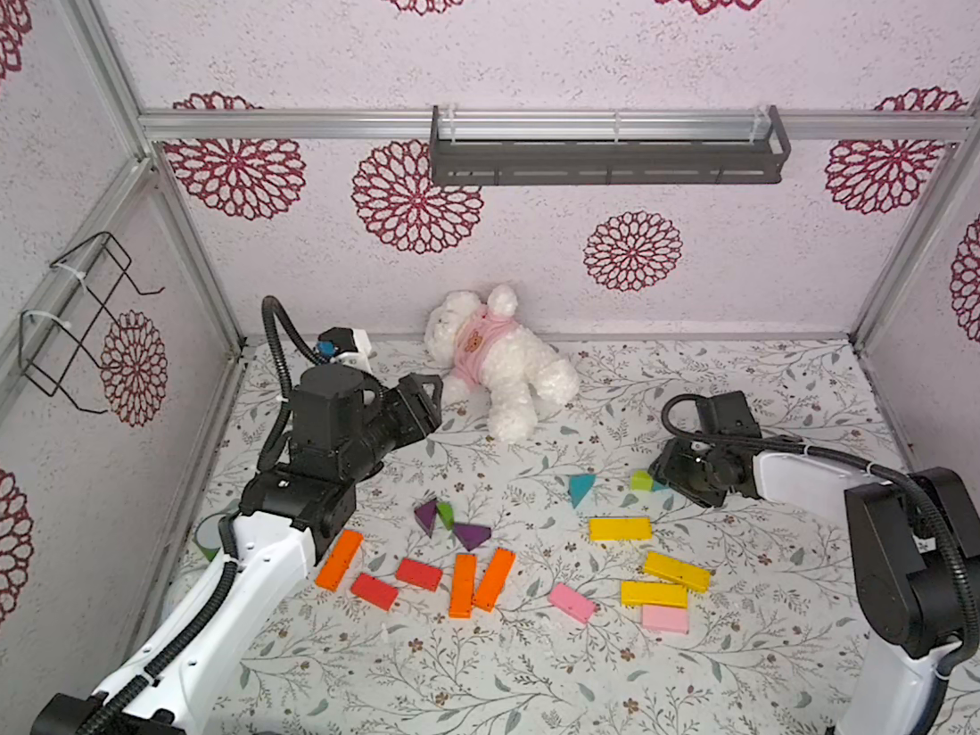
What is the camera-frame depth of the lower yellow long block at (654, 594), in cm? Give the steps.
Physical size ≈ 9.3 cm
Edge pixels: (620, 591), (687, 597)
Size in pixels = √((687 − 620)² + (597 − 591)²) = 67 px
Focal length ≈ 660 px
Distance from the camera = focal length × physical size ÷ size in pixels = 660 × 9.3 ÷ 67 = 91.6 cm
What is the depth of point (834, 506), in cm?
60.9
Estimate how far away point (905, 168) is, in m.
1.029
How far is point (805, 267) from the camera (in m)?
1.161
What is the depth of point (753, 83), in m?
0.919
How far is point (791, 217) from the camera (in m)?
1.090
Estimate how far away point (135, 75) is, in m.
0.908
